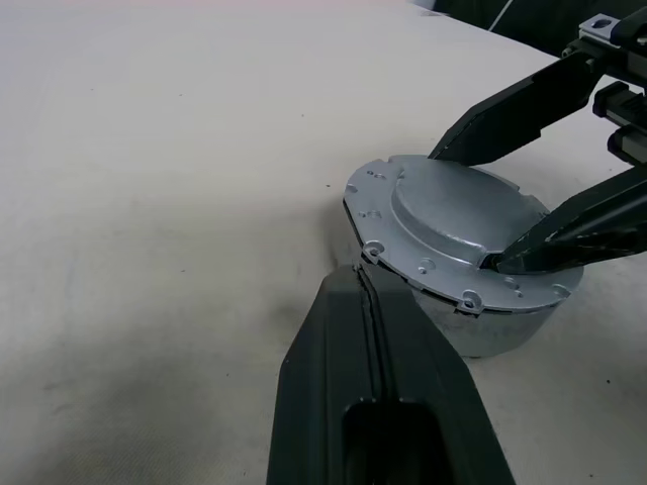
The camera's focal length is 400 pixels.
The depth of point column 92, row 221 is 16.6 cm.
From point column 193, row 466 to point column 15, row 453 it is 4.5 cm.
Comparing point column 552, row 280 and point column 172, row 439, the smaller distance from the camera belongs to point column 172, row 439.
As the crow flies, point column 429, row 174 to point column 92, row 221 is 14.2 cm.
The distance from the camera to point column 15, row 453 is 10.1 cm.
The distance separating point column 172, row 439 and point column 552, row 280 is roughly 12.9 cm.
The image puts point column 429, row 174 at a depth of 16.7 cm.
